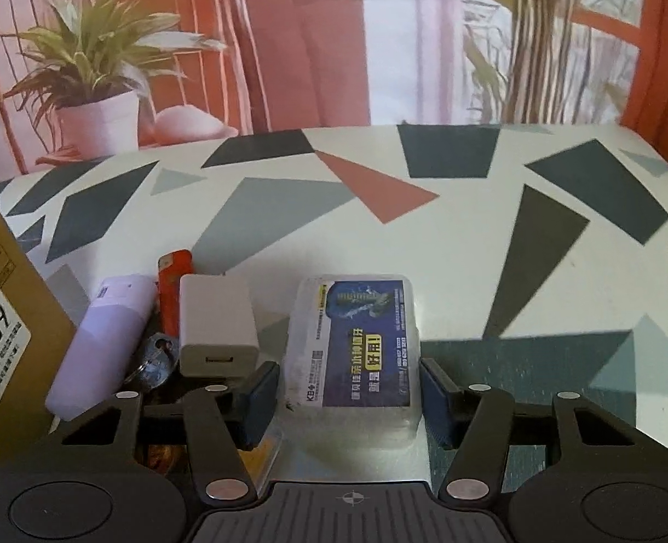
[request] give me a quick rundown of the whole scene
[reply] A black gripper is positioned around a clear plastic box with a blue and white label, on a white surface with grey, black and reddish angular shapes. To the left are a white block with a small slot, a lilac cylindrical item, something red and part of a brown cardboard box. Behind the surface is a backdrop with a potted plant and pinkish curtains.
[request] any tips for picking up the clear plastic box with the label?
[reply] Grip it gently by its two sides so the thin plastic doesn't crack or pop open.
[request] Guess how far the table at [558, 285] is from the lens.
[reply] 21.1 cm
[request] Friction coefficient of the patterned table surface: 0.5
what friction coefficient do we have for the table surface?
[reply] 0.5
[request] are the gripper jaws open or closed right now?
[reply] Open, around the plastic box
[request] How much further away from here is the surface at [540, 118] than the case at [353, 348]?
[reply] 24.6 cm
